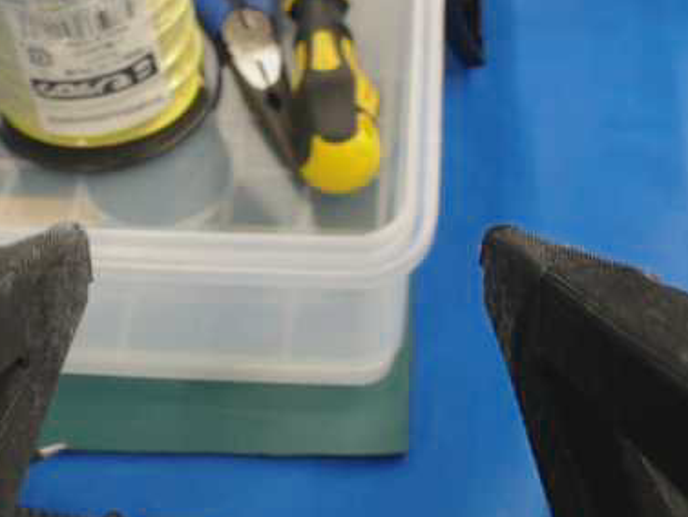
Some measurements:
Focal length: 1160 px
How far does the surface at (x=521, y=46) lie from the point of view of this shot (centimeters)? 42.9cm.
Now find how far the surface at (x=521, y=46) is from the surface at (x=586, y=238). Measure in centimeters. 8.9cm.
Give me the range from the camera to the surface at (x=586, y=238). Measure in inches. 14.9in.
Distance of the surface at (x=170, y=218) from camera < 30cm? No.
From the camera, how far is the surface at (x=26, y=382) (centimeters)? 14.2cm.
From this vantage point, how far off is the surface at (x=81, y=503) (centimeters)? 32.6cm.
